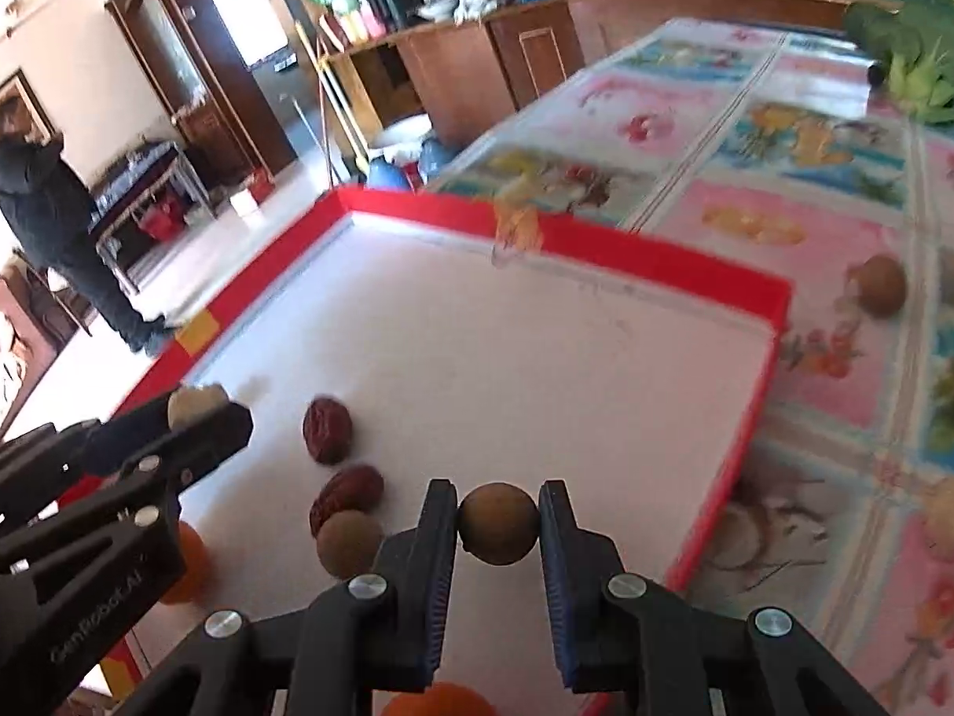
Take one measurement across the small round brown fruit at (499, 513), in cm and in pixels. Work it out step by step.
Physical span ~ 2.0 cm
Endpoints: (499, 482), (499, 566)
Span in pixels = 566 - 482 = 84 px
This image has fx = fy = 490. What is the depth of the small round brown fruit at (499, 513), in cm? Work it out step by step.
Distance = focal length * physical span / span in pixels = 490 * 2.0 / 84 = 11.7 cm
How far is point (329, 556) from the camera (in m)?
0.132
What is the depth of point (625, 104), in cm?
32.7
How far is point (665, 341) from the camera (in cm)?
17.2
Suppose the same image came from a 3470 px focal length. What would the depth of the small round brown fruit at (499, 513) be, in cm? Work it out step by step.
Distance = focal length * physical span / span in pixels = 3470 * 2.0 / 84 = 82.6 cm
